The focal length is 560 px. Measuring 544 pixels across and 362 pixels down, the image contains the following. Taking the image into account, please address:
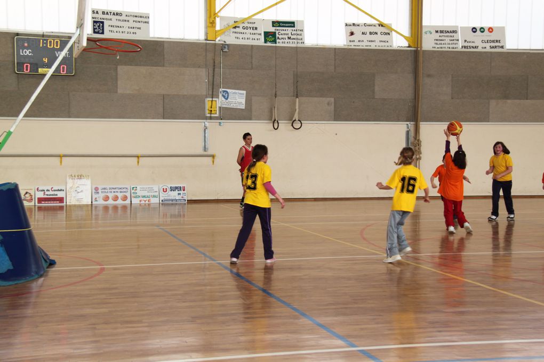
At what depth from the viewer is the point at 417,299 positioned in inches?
195

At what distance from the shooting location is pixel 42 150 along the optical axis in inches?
598

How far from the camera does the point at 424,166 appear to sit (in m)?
17.6

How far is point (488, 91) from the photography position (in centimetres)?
1762

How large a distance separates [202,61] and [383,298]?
12.4 m

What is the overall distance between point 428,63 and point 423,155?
286 centimetres

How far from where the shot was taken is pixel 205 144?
16.2m

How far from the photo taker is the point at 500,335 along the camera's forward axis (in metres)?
3.91

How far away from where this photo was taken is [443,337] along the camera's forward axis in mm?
3871

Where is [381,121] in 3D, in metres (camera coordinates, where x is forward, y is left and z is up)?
(17.34, -3.38, 1.84)

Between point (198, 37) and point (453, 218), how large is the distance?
9.73m

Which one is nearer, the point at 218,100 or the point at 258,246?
the point at 258,246

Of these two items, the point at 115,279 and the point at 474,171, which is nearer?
the point at 115,279

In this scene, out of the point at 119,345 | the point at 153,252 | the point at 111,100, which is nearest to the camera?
the point at 119,345

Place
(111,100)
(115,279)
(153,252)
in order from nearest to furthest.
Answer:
(115,279) < (153,252) < (111,100)

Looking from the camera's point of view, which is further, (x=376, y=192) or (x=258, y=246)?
(x=376, y=192)

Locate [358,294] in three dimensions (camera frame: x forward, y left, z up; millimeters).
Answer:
(5152, -795, -1044)

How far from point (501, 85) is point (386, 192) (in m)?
4.97

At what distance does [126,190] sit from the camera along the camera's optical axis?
15.7 m

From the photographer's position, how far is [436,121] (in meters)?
17.5

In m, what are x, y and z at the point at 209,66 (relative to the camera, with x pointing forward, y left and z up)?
(16.20, 1.81, 3.30)

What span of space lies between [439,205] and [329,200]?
3279 millimetres

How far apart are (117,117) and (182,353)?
42.9 feet
